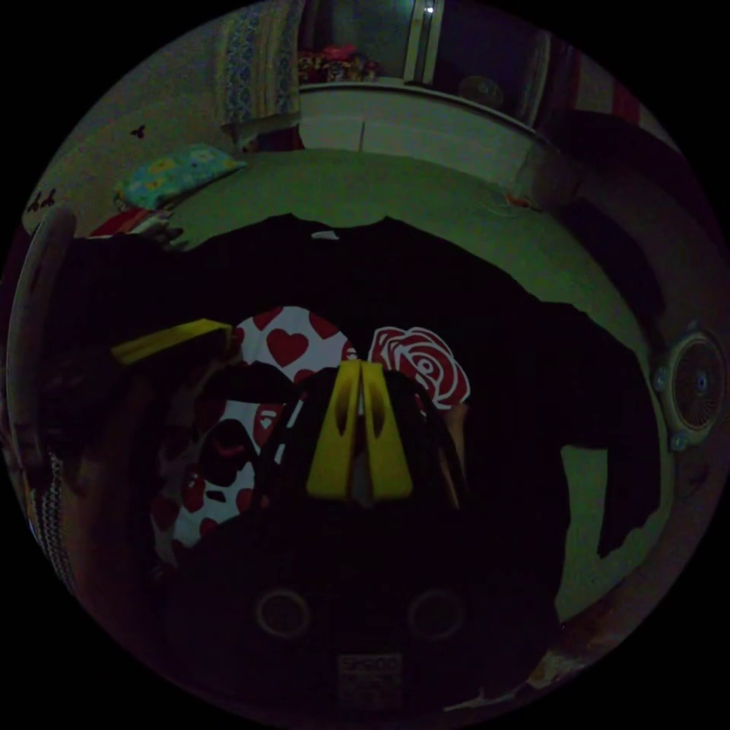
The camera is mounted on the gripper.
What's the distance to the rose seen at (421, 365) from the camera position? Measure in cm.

24.2 cm

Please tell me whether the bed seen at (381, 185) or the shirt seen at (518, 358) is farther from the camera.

the bed

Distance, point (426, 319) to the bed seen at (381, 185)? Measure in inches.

23.9 in

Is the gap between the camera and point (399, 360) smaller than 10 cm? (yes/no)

no

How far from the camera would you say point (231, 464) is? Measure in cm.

18.3 cm

